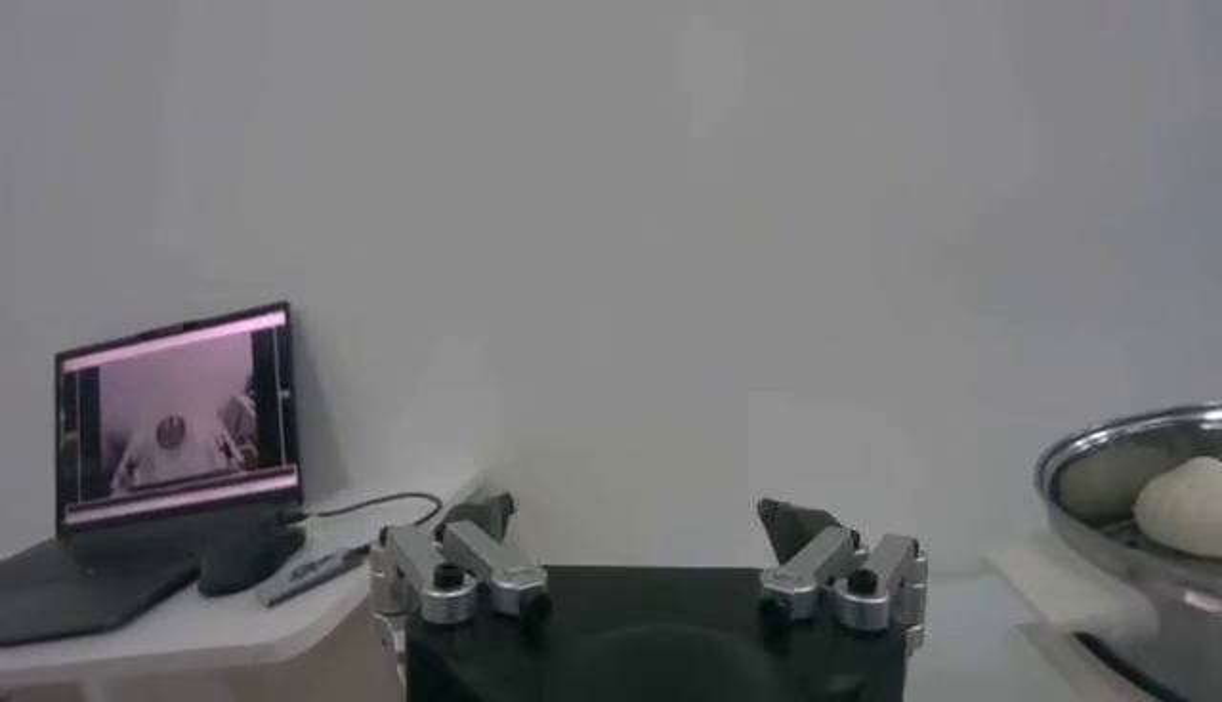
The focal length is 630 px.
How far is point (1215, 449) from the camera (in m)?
0.44
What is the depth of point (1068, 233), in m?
0.64
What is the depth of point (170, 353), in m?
0.83
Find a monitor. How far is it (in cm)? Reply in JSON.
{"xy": [176, 397], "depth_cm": 81.8}
